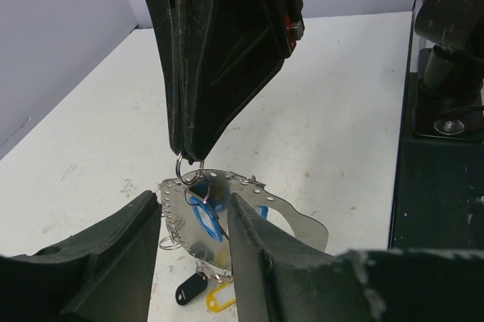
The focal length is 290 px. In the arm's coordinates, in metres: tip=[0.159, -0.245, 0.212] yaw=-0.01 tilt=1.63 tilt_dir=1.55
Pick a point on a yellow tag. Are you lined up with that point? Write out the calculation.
Yellow tag: at (221, 300)
Going straight down, the gripper lands at: (218, 252)
Gap right in the image ≈ -0.027 m
Gap up in the image ≈ 0.014 m, ignoring height (the point only appears below the landing spot because of the viewpoint)
Image right, in the arm's axes = (cos(yaw), sin(yaw)) = (cos(-0.01), sin(-0.01)) = (1.000, -0.010)
Image up, in the arm's axes = (-sin(yaw), cos(yaw)) = (0.010, 1.000)
Move = gap right · image right + gap up · image up = -0.027 · (1.000, -0.010) + 0.014 · (0.010, 1.000) = (-0.027, 0.014) m
Goal = tip + move = (0.159, -0.245) + (-0.027, 0.014) = (0.132, -0.231) m
Distance to move = √((-0.027)² + 0.014²) = 0.030 m
Lined up (within 0.02 m)? 0.030 ≥ 0.02, so no
